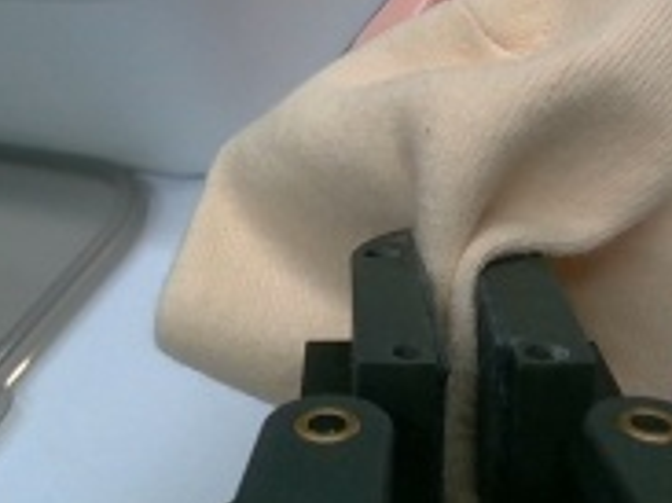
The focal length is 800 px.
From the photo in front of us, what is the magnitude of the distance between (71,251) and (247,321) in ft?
0.564

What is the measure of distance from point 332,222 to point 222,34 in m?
0.163

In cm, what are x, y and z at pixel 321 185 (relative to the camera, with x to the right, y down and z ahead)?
(-0.2, -0.9, 11.2)

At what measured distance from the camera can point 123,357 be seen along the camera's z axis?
23.8 cm

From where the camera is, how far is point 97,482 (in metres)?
0.207

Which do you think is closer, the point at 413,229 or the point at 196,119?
the point at 413,229

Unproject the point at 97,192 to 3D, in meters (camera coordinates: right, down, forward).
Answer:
(-0.087, -0.022, 0.297)

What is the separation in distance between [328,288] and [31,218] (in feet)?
0.673

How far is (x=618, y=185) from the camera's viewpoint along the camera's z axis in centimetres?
9.5

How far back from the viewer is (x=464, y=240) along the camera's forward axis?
3.82 inches

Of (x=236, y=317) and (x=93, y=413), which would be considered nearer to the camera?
(x=236, y=317)

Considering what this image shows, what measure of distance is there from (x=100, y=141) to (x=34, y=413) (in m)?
0.111

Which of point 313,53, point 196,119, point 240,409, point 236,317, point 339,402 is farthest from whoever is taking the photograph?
point 313,53

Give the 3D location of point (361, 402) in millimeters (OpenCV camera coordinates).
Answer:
(3, 14, 75)

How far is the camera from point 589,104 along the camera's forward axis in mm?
92

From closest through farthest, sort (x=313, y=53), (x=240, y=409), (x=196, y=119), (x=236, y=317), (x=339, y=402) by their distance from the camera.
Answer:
(x=339, y=402) → (x=236, y=317) → (x=240, y=409) → (x=196, y=119) → (x=313, y=53)

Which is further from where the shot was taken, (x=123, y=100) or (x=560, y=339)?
(x=123, y=100)

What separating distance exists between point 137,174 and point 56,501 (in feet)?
0.442

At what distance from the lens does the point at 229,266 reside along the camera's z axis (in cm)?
12.6

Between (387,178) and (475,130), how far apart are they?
0.015 meters

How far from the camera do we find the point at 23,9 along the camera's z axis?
260 mm

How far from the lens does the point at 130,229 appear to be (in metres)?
0.279

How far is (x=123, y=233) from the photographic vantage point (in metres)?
0.276
